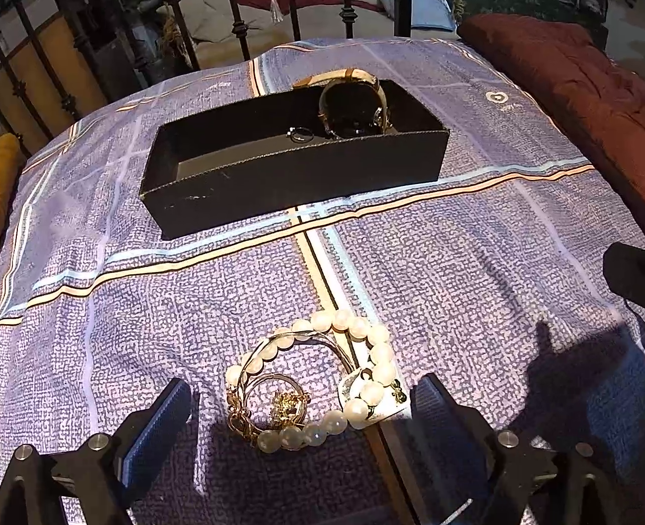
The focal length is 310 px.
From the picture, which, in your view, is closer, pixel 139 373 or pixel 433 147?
pixel 139 373

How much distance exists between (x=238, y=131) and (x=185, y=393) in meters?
0.209

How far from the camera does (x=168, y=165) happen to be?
0.701ft

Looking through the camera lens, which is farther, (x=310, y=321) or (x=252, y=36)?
(x=252, y=36)

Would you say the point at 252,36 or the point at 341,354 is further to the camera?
the point at 252,36

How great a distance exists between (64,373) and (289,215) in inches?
6.97

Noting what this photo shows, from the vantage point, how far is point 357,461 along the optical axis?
0.104 m

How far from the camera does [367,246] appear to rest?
171 millimetres

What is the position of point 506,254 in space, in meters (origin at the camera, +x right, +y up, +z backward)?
(0.109, 0.007, -0.158)

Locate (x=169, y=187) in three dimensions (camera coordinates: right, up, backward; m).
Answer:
(-0.087, 0.045, -0.157)

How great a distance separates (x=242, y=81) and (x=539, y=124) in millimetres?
343

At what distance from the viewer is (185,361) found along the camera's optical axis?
134 millimetres

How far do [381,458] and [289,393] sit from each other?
0.049 m

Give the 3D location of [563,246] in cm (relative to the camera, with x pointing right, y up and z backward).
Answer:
(16.4, 1.5, -15.9)

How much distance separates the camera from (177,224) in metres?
0.180

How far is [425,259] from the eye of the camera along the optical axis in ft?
0.534

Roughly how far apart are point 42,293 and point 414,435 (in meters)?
0.258

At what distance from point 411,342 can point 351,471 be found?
64 mm

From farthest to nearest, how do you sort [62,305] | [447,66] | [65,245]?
1. [447,66]
2. [65,245]
3. [62,305]

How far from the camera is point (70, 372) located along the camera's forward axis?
0.127 m

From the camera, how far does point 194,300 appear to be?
0.153 m

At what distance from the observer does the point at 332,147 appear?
6.60 inches

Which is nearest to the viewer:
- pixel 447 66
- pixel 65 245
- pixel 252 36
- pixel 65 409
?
pixel 65 409
